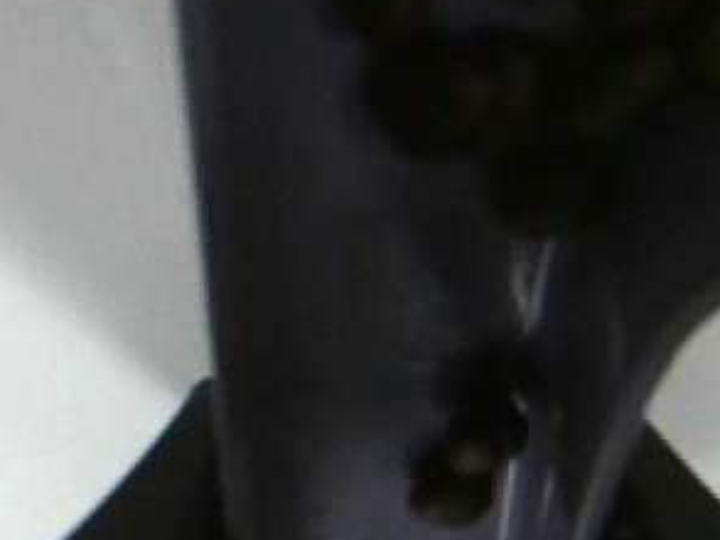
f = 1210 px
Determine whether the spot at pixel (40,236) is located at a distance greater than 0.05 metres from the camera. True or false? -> True
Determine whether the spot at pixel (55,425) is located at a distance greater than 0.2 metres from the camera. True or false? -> False
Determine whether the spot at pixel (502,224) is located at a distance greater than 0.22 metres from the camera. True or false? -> False
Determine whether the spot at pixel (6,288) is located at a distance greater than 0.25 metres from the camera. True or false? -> False
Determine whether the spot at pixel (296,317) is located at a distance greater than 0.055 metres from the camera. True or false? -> True
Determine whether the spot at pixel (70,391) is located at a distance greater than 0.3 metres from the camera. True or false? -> False
